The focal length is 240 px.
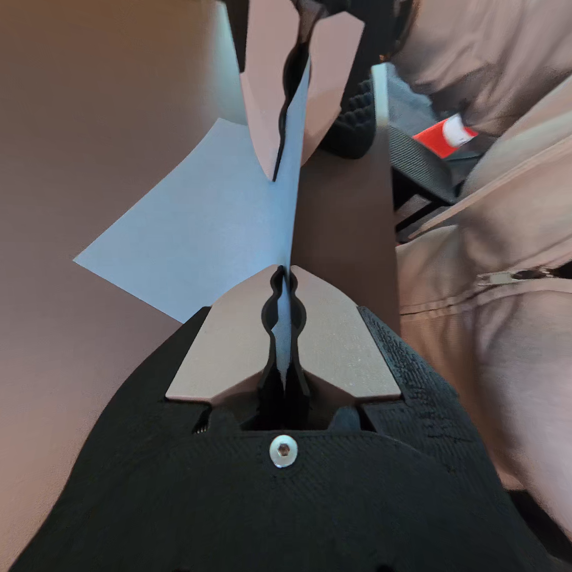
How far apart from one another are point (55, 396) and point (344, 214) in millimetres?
241

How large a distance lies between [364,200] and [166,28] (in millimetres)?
241

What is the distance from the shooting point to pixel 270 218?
19.9 centimetres

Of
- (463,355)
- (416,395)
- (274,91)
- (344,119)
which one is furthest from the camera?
(344,119)

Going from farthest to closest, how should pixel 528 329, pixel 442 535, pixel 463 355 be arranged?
pixel 463 355 > pixel 528 329 > pixel 442 535

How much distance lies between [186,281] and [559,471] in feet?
0.849

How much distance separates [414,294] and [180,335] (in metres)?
0.229

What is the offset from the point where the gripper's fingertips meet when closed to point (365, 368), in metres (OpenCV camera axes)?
(0.024, 0.034, -0.073)

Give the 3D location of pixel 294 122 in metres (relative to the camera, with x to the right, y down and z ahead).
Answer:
(0.005, -0.091, 0.133)

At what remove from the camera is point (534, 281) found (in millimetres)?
157

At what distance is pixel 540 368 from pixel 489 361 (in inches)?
1.06

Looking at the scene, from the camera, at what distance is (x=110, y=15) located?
0.198 m

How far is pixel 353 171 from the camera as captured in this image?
25.7cm

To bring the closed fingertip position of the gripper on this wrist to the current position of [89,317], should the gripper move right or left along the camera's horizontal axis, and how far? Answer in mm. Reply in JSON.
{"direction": "left", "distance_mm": 109}

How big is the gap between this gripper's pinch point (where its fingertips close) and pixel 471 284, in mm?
163

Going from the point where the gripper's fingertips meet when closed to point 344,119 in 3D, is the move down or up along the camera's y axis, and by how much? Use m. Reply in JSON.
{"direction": "up", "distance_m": 0.159}

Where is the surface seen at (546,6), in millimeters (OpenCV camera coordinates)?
(215, -231, 198)

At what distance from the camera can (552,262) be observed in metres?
0.155

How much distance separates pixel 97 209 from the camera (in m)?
0.152

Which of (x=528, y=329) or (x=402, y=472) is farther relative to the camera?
(x=528, y=329)

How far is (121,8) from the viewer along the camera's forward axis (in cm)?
20.4

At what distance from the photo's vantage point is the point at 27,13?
0.563 feet

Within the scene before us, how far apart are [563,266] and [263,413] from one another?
21.2cm

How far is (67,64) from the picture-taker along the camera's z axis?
0.566 feet

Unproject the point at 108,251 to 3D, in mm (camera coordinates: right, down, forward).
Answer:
(-110, -21, 148)

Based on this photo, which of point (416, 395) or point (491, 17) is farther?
point (491, 17)
